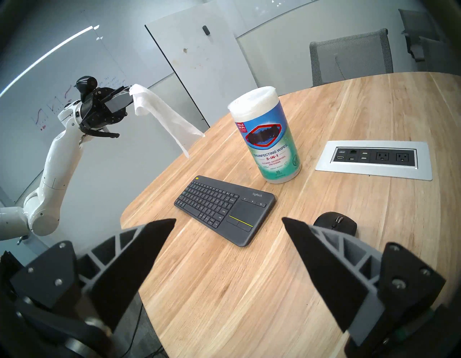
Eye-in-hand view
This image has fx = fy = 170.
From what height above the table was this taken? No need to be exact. The camera is at 31 cm.
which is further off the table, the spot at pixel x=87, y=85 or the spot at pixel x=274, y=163 It's the spot at pixel x=87, y=85.
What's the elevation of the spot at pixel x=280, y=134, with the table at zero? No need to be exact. Its height is 13 cm.
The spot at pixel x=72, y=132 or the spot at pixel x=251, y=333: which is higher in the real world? It's the spot at pixel x=72, y=132.
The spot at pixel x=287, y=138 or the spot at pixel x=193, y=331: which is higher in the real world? It's the spot at pixel x=287, y=138.
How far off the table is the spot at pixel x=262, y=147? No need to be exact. Its height is 12 cm.
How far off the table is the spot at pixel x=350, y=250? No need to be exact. It's 22 cm up.
